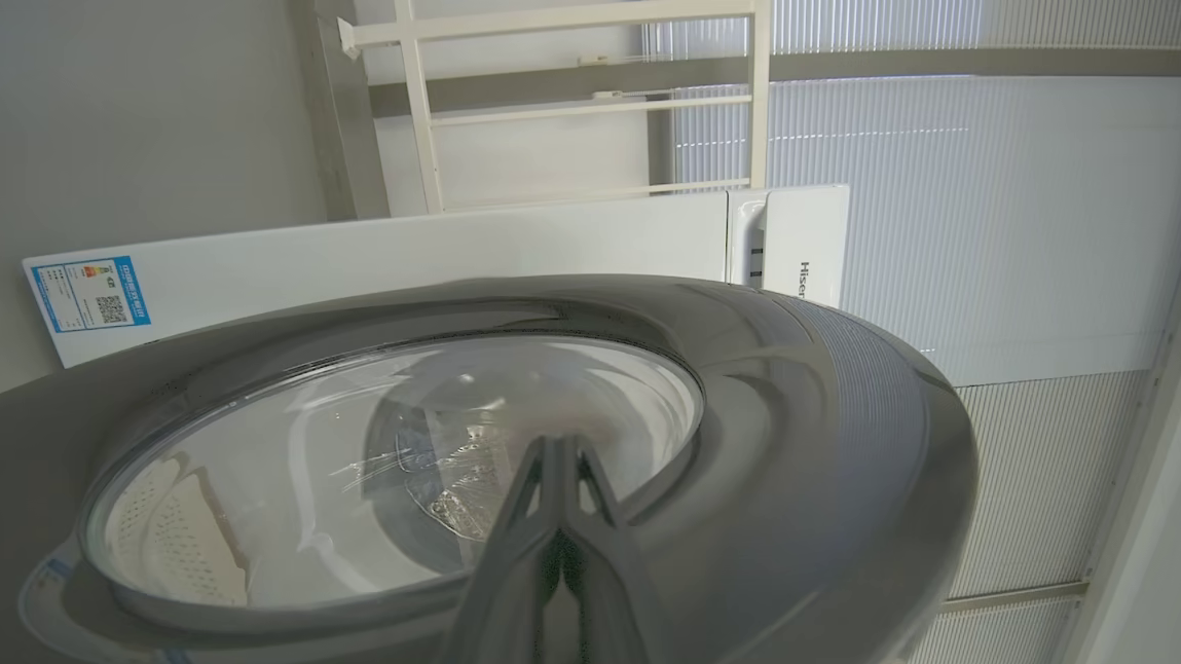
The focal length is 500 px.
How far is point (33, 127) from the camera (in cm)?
49.3
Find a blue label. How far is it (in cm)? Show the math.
Position in the image: (89, 293)
Opposite edges: (85, 260), (92, 329)
Span in pixels = √((92 − 85)² + (329 − 260)²) = 69 px
Physical span ≈ 6.8 cm
Depth = focal length × physical span ÷ span in pixels = 500 × 6.8 ÷ 69 = 49.3 cm
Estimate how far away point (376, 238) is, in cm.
45.4
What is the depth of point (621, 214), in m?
0.45
